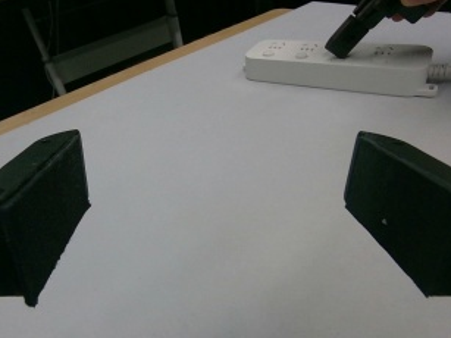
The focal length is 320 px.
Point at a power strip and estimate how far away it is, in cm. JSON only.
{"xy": [382, 69], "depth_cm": 33.3}
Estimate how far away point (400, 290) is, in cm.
18.3
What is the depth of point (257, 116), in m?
0.356
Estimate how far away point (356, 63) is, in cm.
34.8
